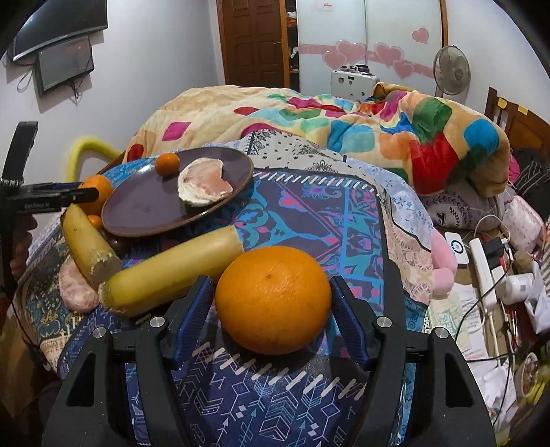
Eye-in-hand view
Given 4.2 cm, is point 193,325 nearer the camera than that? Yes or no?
No
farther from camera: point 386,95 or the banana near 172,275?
Point 386,95
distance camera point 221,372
About 0.101 m
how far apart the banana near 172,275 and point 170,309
About 0.047 m
